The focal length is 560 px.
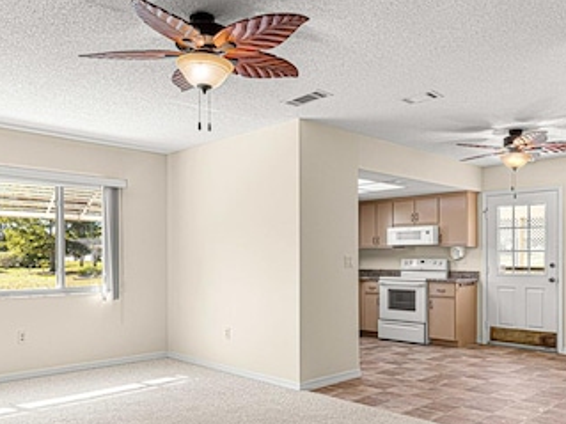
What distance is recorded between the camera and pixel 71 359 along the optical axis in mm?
5892

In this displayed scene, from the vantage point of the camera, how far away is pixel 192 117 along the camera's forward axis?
514cm

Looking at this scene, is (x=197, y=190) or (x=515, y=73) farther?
(x=197, y=190)

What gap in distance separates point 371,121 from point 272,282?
1.78 m

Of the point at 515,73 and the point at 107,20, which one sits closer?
the point at 107,20

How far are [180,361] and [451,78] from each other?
14.1 ft

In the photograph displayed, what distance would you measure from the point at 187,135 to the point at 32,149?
1.54m

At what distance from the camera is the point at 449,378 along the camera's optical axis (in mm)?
5533

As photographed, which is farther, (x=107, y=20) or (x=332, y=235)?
(x=332, y=235)

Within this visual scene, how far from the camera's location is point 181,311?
6504 millimetres

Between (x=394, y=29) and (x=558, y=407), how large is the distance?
131 inches

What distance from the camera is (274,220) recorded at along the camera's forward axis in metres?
5.38

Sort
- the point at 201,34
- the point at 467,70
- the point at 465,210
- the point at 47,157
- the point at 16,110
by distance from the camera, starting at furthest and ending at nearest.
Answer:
the point at 465,210 > the point at 47,157 > the point at 16,110 > the point at 467,70 > the point at 201,34

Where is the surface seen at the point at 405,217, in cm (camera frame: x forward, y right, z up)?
(859, 188, -10)

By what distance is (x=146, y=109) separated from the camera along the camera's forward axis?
4815mm

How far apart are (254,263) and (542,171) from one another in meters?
4.21

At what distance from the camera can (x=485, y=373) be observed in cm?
577

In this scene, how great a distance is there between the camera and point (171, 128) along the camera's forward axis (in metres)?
5.54

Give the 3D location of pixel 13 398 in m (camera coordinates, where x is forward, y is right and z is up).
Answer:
(4.78, -2.33, -1.62)

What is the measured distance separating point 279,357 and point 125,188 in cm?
268

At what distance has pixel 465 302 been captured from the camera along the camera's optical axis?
7622mm

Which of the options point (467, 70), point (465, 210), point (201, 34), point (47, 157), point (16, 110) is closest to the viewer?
point (201, 34)

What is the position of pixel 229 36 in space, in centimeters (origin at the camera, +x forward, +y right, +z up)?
(270, -25, 81)
